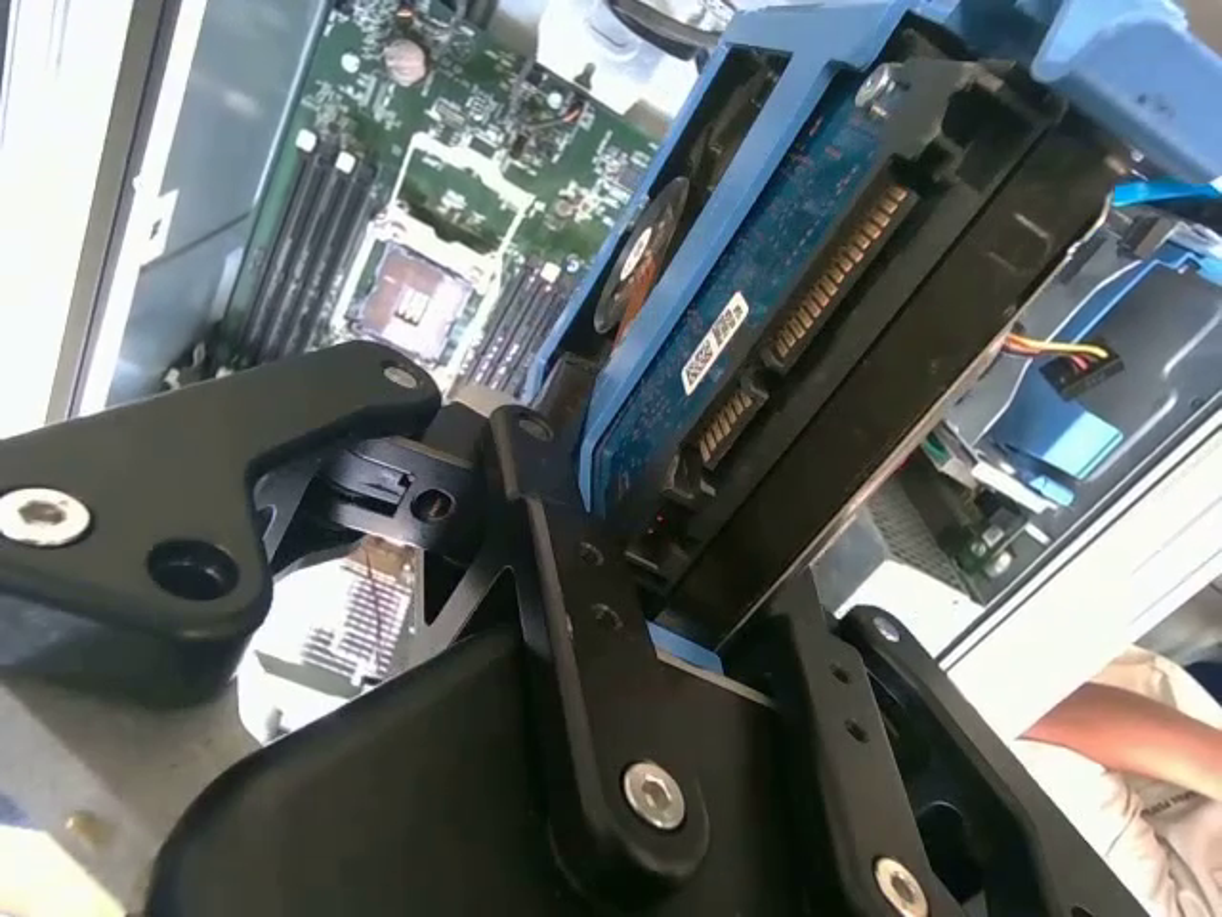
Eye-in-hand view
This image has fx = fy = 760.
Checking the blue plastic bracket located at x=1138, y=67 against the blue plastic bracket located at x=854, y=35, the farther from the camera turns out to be the blue plastic bracket located at x=854, y=35.
